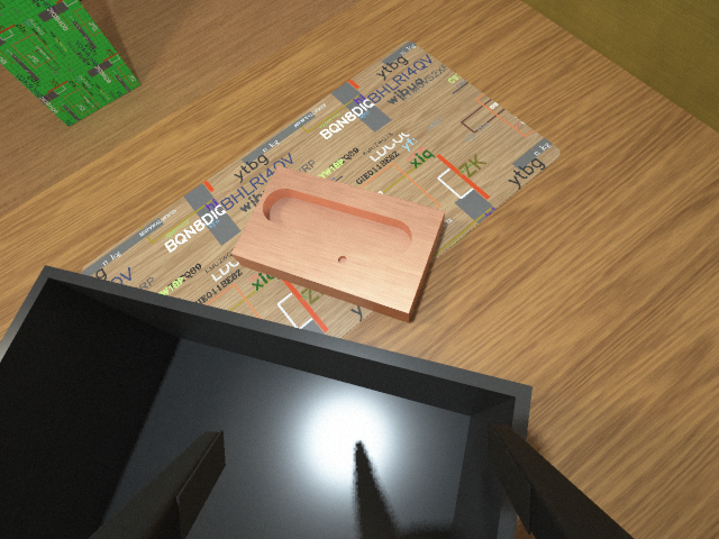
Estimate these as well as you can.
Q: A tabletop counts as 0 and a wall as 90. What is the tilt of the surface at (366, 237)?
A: 0 deg
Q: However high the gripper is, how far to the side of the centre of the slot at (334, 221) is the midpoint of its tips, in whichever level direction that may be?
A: 21.2 cm
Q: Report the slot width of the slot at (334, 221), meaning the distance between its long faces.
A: 4.2 cm
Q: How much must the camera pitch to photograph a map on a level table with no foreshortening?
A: 23 deg
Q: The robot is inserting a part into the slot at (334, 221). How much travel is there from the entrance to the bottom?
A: 1.8 cm
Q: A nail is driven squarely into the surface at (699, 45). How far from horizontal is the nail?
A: 0 deg
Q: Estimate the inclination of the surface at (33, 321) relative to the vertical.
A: 0 deg
